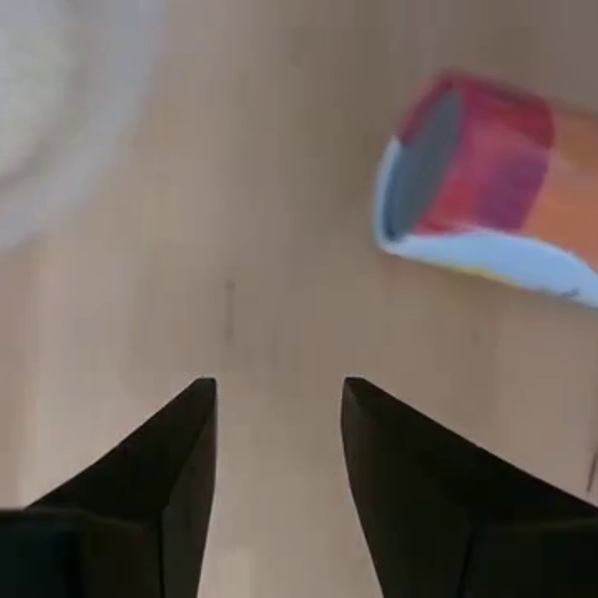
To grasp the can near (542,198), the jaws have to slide right.
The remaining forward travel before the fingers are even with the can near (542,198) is 67 mm.
